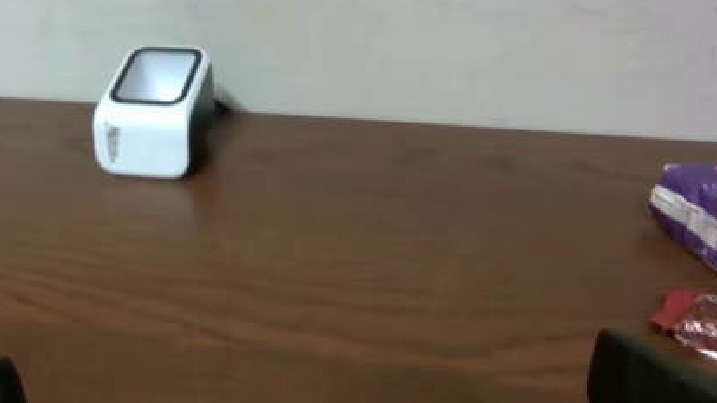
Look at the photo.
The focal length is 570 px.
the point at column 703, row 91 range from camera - 0.58 m
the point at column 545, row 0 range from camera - 0.55 m
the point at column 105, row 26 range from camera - 0.59 m
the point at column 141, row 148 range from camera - 0.48 m
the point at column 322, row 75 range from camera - 0.60 m
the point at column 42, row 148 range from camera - 0.53 m
